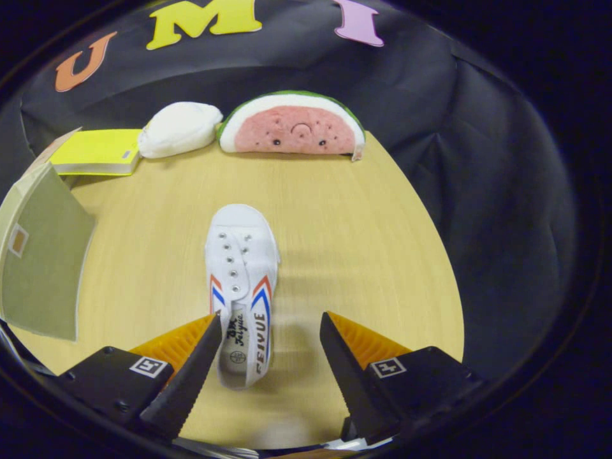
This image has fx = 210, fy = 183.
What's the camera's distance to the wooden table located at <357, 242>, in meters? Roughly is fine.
about 0.29 meters
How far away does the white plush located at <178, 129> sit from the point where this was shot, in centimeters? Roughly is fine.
about 29 centimeters
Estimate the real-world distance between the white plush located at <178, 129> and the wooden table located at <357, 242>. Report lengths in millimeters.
about 397 millimeters
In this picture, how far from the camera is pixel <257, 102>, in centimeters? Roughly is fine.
about 30 centimeters
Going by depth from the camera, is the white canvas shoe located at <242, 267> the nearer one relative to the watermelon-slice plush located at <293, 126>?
yes
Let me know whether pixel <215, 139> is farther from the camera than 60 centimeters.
no
